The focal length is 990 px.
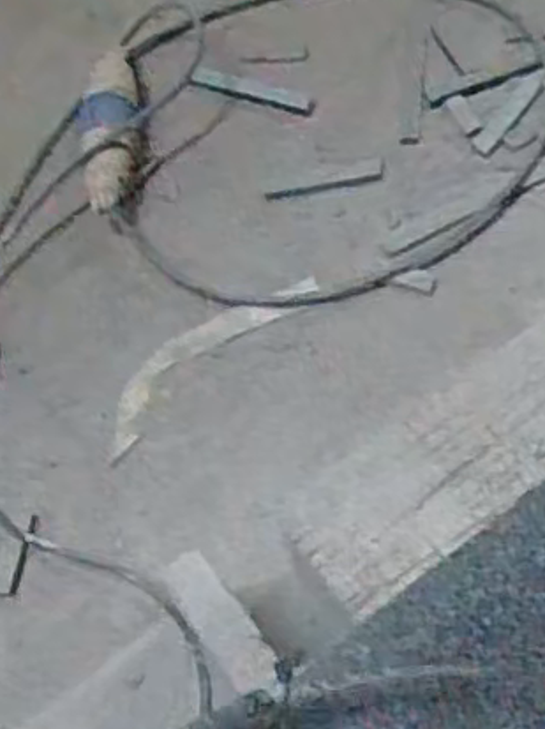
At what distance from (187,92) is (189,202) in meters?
0.114

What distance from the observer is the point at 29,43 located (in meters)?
1.046

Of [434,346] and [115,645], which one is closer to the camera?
[115,645]

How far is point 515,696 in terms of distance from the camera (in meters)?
0.564

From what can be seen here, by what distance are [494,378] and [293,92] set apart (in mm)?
392

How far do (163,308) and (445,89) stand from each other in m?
0.335

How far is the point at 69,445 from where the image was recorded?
821mm

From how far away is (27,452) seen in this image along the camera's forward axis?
81.7 cm

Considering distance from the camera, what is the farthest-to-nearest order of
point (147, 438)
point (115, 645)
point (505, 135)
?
1. point (505, 135)
2. point (147, 438)
3. point (115, 645)

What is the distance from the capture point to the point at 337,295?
0.855m

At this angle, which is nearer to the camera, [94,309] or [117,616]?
[117,616]

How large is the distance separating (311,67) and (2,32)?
329mm

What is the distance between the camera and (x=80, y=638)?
2.453 ft

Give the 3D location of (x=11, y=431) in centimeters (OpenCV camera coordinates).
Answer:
(-21.4, 5.6, 82.7)

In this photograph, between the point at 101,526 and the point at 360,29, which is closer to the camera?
the point at 101,526

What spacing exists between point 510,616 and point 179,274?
0.435 meters

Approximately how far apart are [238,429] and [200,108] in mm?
312

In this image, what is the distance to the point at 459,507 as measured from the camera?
2.105 feet

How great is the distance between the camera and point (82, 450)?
819 mm

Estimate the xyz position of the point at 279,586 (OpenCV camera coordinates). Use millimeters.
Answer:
(5, 170, 751)

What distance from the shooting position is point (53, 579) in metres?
0.767

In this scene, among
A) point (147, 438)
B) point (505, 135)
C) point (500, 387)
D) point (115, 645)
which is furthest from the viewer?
point (505, 135)

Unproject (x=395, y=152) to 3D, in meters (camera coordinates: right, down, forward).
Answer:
(0.113, -0.192, 0.909)
